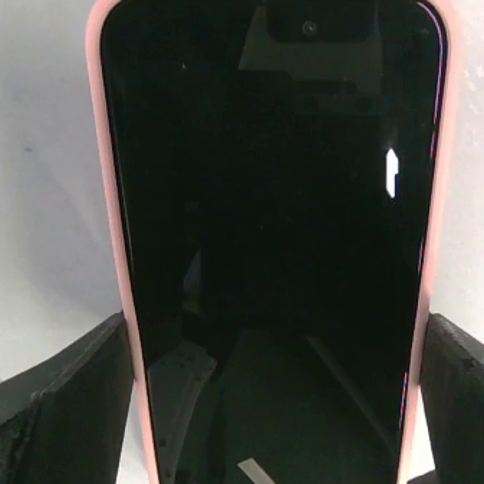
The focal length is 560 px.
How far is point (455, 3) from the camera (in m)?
0.120
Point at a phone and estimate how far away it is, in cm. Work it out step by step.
Pixel: (273, 243)
Edge pixels: (114, 249), (434, 249)
Apparent size = 434 - 114 = 320 px
Actual size ≈ 7.5 cm
Distance = focal length · actual size / apparent size = 560 · 7.5 / 320 = 13.1 cm
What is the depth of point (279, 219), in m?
0.127
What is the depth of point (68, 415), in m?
0.098
